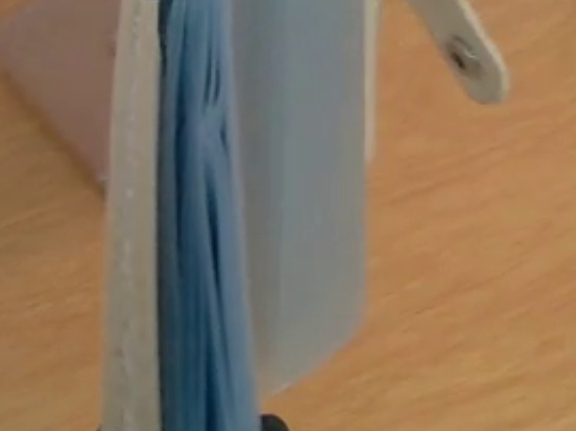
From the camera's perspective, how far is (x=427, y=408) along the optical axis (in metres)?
0.308

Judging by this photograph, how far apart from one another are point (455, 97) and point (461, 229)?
5.9 centimetres

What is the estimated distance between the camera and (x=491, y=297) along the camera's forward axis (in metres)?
0.323

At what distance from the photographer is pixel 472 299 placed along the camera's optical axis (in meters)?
0.323

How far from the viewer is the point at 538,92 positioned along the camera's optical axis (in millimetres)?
357

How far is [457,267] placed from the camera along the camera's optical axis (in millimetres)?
328

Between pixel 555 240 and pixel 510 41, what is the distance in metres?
0.091

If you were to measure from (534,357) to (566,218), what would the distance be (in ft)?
0.187

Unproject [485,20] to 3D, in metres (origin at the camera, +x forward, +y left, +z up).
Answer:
(0.371, -0.085, 0.085)

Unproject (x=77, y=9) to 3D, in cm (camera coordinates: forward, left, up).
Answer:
(35.8, 9.3, 9.1)

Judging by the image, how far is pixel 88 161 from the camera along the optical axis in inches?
13.16

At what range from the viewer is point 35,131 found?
354mm

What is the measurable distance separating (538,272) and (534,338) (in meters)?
0.026

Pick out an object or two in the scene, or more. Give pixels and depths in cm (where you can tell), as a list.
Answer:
- mauve-brown pouch (62, 56): 34.9 cm
- pale grey-blue holder (259, 152)

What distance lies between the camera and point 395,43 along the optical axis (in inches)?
14.48
